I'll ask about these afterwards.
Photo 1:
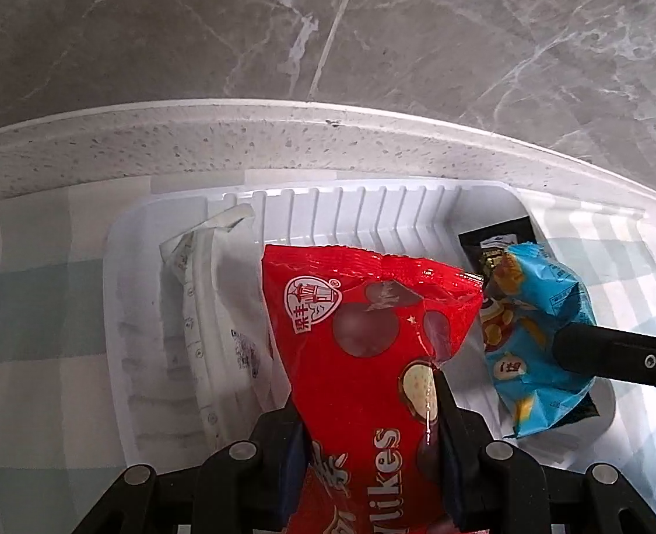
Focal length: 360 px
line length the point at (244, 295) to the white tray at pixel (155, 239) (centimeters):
6.1
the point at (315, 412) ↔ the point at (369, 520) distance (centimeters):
3.6
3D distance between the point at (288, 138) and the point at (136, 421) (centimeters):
15.8
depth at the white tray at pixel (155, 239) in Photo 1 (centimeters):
16.7
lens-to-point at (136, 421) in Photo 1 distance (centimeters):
11.7
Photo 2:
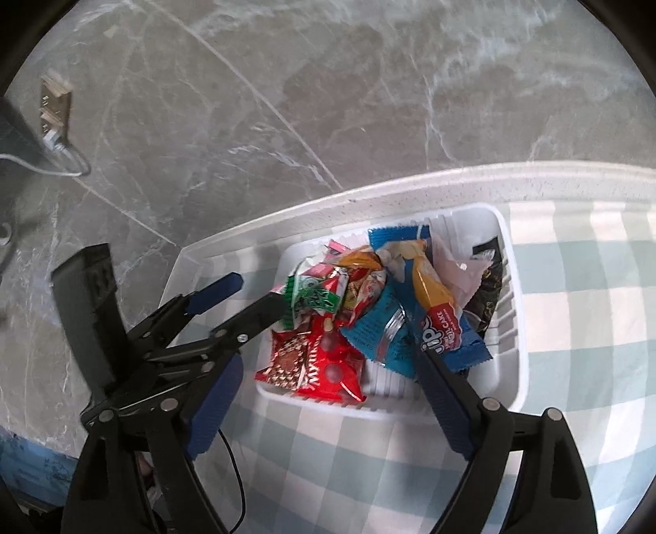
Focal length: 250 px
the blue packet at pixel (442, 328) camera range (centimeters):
14.9
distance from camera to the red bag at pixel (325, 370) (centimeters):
21.2
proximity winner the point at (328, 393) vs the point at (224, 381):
point at (224, 381)
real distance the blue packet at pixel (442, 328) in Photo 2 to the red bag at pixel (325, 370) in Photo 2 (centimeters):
11.0
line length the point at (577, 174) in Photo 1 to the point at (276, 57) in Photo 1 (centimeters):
28.6
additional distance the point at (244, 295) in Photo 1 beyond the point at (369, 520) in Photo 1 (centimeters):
6.9
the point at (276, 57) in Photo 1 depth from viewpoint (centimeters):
15.8
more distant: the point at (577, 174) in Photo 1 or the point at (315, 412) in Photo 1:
point at (577, 174) in Photo 1
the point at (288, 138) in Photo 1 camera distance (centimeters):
19.2
